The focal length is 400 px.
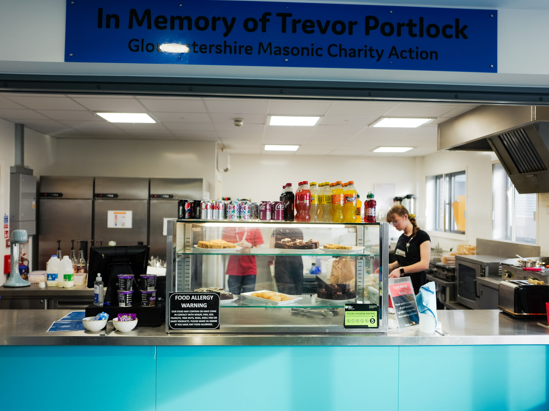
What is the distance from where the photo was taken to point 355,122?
16.7 ft

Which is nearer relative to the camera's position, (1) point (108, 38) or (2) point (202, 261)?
(1) point (108, 38)

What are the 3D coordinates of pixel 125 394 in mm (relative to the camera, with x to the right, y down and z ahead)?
(-787, 998, 2125)

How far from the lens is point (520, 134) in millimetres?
3669

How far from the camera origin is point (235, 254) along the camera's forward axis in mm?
2276

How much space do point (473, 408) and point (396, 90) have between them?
177 cm

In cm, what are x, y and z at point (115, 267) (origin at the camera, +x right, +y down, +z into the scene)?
(-102, 40, 259)

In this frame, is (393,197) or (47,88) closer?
(47,88)

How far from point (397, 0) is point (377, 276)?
55.7 inches

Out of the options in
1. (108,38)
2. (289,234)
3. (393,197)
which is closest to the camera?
(108,38)

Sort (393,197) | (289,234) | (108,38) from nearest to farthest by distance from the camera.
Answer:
(108,38)
(289,234)
(393,197)

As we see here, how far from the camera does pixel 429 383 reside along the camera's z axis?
2149mm

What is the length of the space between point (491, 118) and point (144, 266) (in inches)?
123

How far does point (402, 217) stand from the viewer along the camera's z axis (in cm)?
400

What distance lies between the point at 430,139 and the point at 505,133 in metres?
2.44

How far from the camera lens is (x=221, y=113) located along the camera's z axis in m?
4.84

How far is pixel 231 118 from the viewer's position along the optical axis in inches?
200

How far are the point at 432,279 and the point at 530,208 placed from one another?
1.66 meters

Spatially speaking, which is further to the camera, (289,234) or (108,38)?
(289,234)

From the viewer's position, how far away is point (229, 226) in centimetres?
234

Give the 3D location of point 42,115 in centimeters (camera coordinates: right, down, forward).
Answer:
(-287, -111, 502)

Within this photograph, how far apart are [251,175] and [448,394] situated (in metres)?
6.47

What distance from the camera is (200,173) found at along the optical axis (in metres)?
6.70
